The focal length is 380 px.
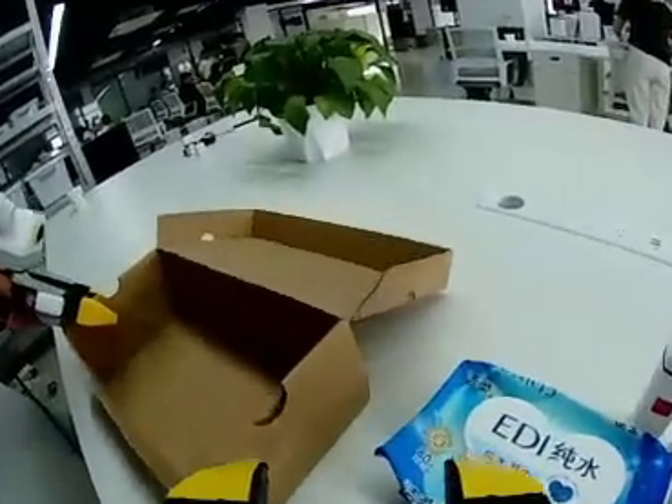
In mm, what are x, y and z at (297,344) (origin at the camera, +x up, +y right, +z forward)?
(-78, -33, 316)

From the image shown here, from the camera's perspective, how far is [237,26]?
218.63 inches

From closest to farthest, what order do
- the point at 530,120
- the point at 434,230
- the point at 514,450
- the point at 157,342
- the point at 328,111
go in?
the point at 514,450 → the point at 157,342 → the point at 434,230 → the point at 328,111 → the point at 530,120

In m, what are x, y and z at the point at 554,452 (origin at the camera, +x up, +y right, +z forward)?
(-0.114, 0.127, 0.175)

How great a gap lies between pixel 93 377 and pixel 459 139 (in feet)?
2.51

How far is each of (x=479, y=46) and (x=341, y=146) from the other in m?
2.69

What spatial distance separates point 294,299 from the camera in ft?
0.97

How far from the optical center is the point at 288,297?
0.30m

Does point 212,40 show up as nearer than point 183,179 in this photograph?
No

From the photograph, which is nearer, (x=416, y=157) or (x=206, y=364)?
(x=206, y=364)

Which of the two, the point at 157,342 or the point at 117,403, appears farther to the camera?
the point at 157,342

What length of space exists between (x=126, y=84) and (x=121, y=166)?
3803mm

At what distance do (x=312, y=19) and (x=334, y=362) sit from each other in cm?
688.8

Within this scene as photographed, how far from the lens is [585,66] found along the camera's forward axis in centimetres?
223.6

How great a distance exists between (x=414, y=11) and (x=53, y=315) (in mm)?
6410

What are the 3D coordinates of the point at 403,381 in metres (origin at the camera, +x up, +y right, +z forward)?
(-0.105, 0.055, 0.298)

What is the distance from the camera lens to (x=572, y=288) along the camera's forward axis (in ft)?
1.09

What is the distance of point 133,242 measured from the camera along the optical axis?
728 millimetres

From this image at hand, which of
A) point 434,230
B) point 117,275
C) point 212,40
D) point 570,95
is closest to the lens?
point 434,230

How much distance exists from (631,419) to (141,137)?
5.93m

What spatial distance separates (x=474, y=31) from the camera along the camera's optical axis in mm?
2680

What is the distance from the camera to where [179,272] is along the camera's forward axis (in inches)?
16.35

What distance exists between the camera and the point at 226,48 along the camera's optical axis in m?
5.66
